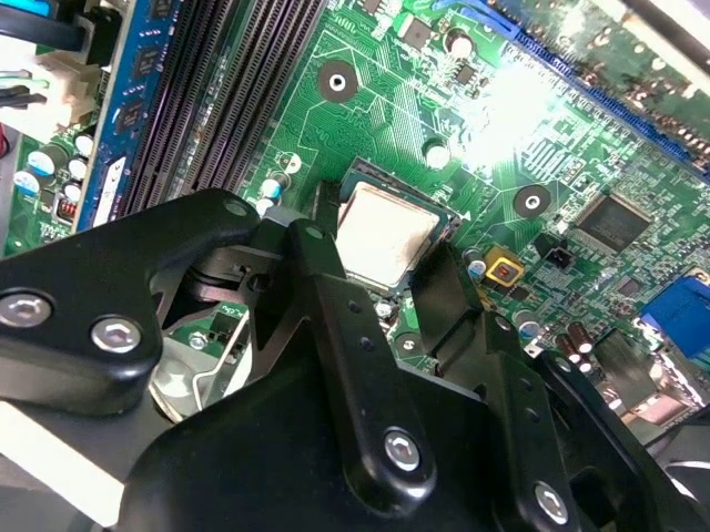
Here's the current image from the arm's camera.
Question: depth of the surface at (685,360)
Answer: Depth: 15.6 cm.

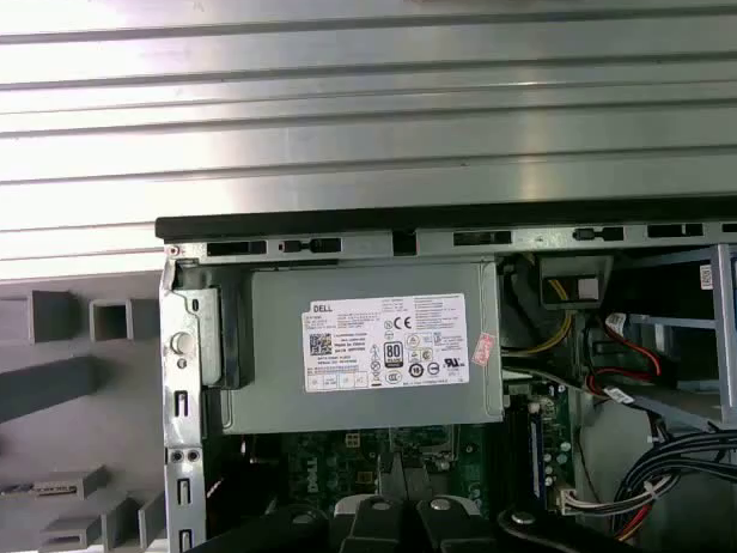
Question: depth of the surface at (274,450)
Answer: Depth: 32.1 cm.

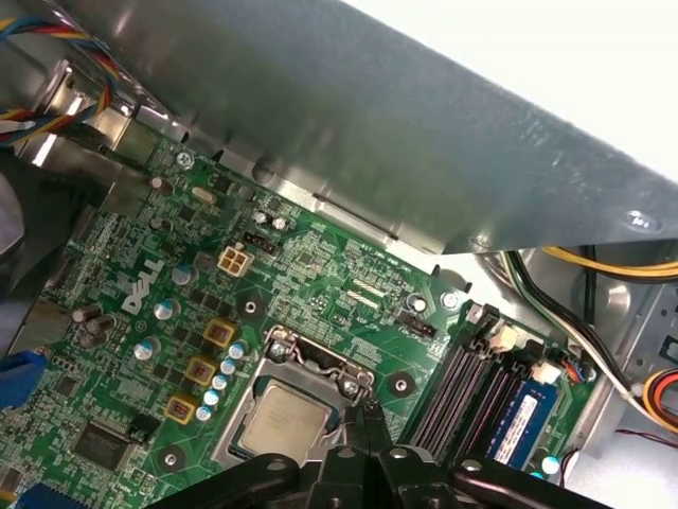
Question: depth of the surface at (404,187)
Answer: Depth: 10.9 cm.

